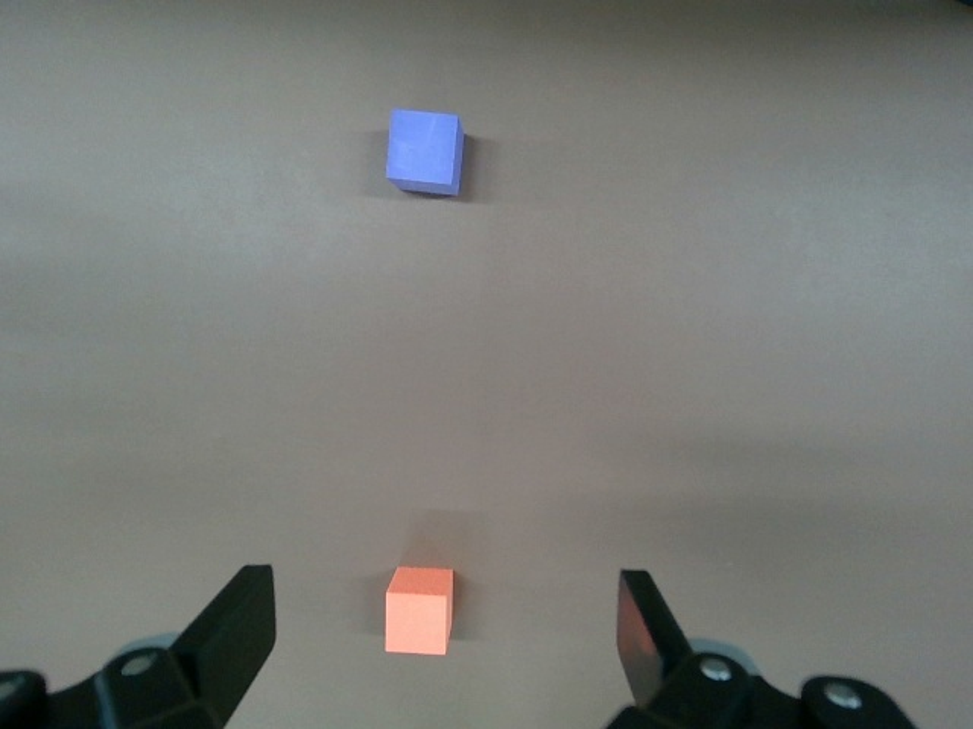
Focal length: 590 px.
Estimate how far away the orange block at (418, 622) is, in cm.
56.2
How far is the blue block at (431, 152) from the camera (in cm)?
51.9
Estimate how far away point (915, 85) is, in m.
0.549
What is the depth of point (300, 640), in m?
0.647
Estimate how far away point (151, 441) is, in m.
0.622
